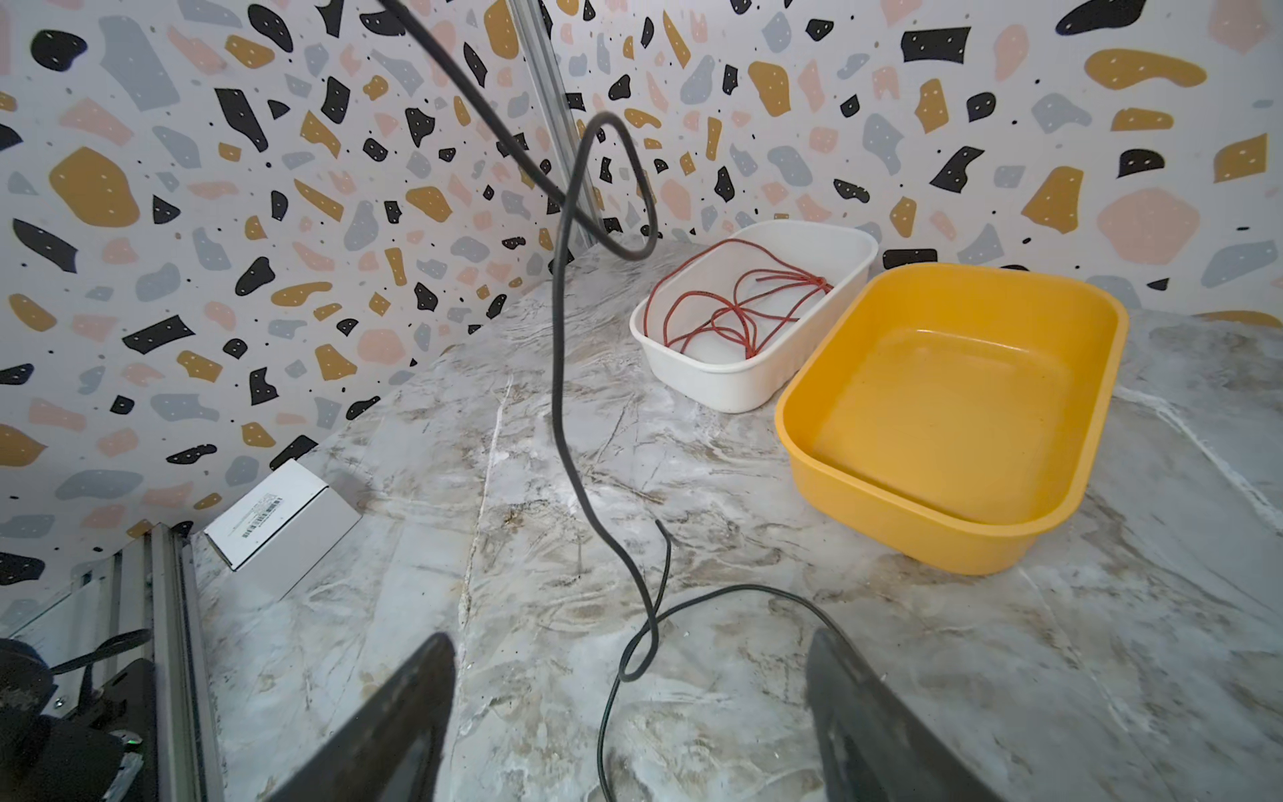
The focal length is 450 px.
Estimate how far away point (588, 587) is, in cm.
33.5
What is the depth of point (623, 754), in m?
0.257
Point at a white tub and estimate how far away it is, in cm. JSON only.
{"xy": [732, 382], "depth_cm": 37.8}
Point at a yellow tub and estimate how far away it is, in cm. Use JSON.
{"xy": [942, 410], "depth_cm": 35.7}
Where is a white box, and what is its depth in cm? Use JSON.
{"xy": [278, 530], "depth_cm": 39.7}
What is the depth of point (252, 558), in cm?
38.4
